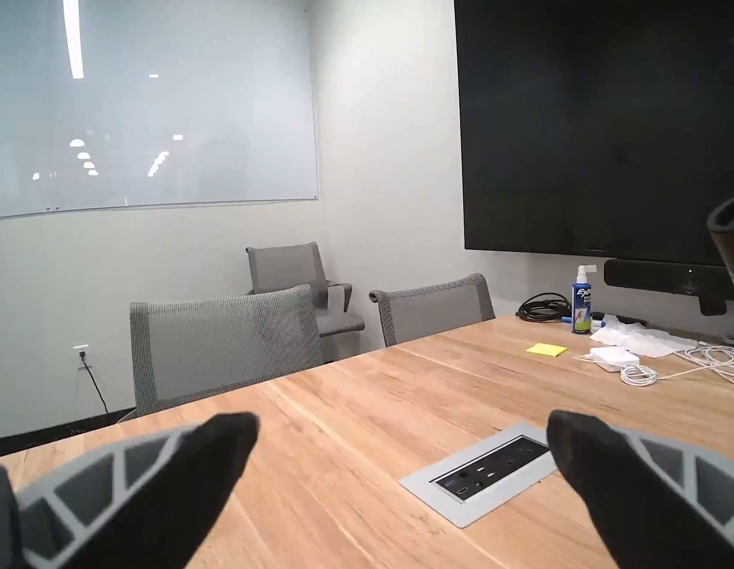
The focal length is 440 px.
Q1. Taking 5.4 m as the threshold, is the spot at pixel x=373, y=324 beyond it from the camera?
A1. No

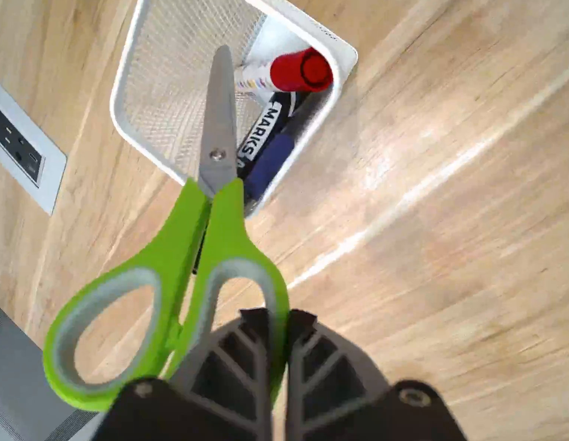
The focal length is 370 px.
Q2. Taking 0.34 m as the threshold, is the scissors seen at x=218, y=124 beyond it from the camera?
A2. No

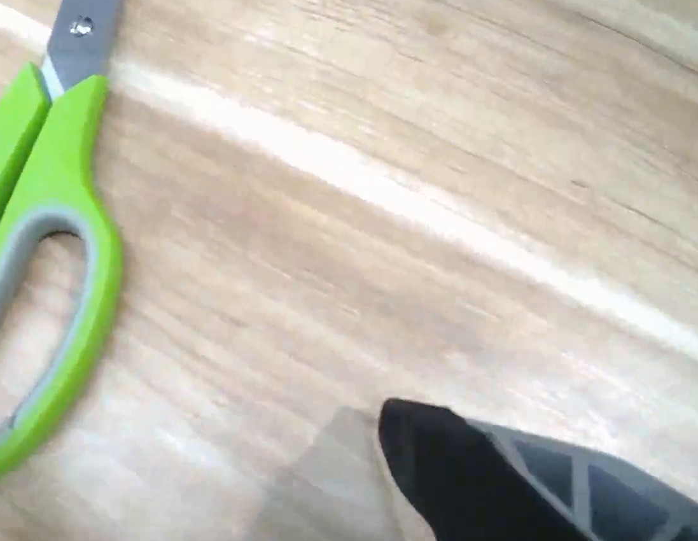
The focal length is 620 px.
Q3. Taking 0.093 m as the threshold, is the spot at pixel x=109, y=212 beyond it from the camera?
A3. Yes

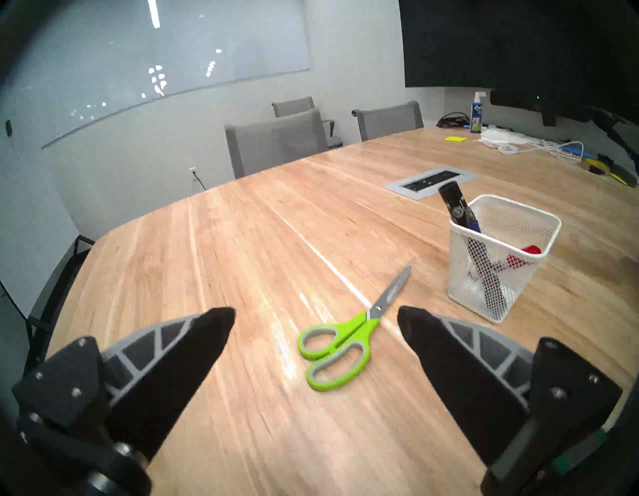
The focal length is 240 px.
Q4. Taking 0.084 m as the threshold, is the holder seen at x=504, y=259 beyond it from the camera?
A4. Yes

